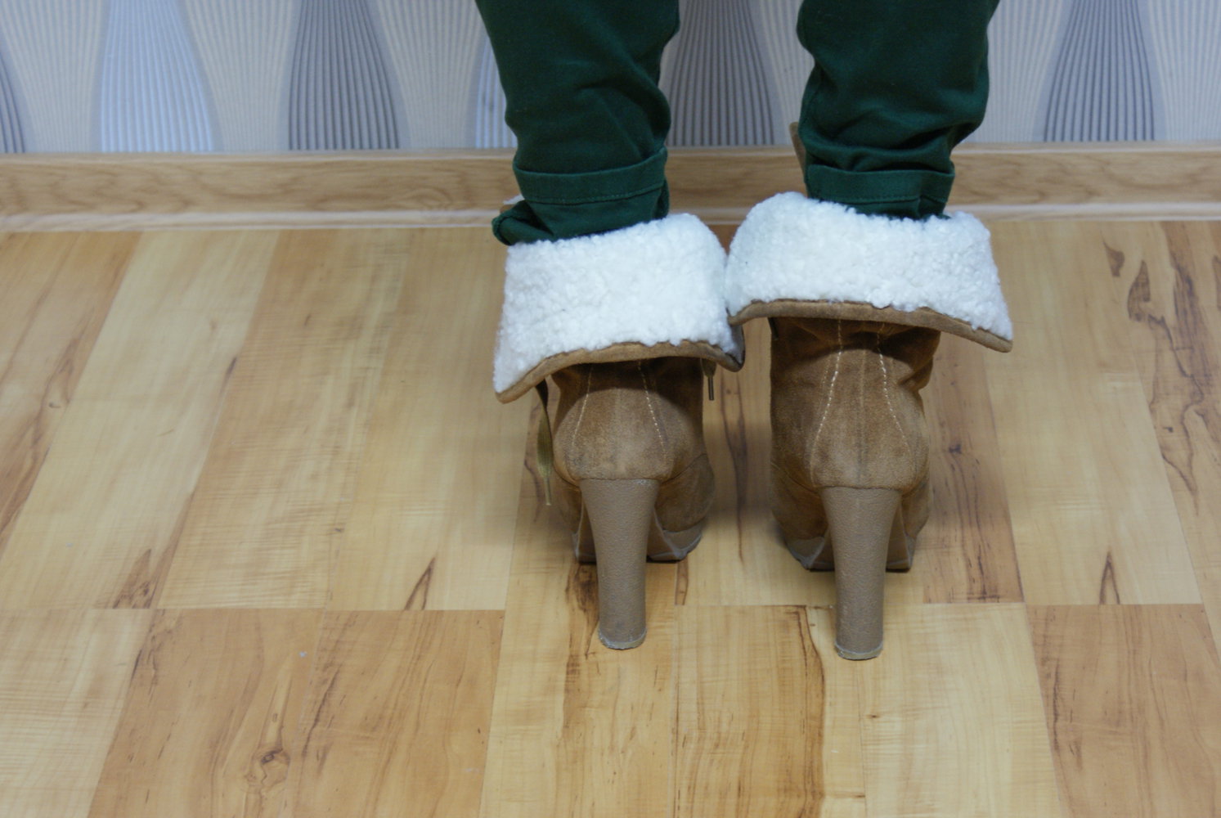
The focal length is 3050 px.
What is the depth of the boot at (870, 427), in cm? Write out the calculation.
Edge pixels: (770, 196), (873, 657)
Physical span ≈ 25.6 cm
Span in the image = √((873 - 770)² + (657 - 196)²) = 472 px
Depth = focal length · physical span / span in the image = 3050 · 25.6 / 472 = 165.4 cm
